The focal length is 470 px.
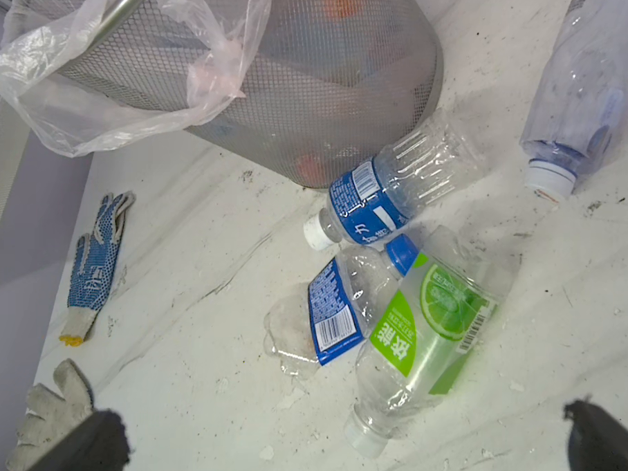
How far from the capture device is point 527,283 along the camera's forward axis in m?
0.346

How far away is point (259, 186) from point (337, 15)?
28.0 cm

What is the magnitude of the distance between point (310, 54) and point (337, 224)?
0.144m

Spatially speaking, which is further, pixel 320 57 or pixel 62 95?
pixel 320 57

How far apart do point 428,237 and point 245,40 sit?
0.747 ft

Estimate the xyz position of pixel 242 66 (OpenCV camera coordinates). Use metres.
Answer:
(-0.042, -0.095, 0.268)

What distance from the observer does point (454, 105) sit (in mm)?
417

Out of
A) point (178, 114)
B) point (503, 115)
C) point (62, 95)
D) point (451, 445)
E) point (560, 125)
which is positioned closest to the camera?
point (62, 95)

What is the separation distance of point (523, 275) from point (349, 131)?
0.170m

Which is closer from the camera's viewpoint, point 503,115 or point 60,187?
point 503,115

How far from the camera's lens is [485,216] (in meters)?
0.378

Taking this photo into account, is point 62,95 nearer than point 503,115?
Yes

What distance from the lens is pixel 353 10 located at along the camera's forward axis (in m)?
0.311

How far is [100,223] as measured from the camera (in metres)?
0.724

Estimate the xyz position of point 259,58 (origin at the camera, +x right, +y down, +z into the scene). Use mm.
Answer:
(-34, -105, 284)

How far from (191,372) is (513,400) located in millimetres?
344

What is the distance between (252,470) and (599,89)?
0.418 m

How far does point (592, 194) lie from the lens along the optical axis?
1.081 feet

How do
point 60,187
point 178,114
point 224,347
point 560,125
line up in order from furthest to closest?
point 60,187 → point 224,347 → point 560,125 → point 178,114

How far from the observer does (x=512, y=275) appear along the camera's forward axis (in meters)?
0.352

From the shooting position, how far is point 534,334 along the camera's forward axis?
33.6cm

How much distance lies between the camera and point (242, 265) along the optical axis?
0.538 metres

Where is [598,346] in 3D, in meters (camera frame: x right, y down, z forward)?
(0.188, 0.067, 0.310)
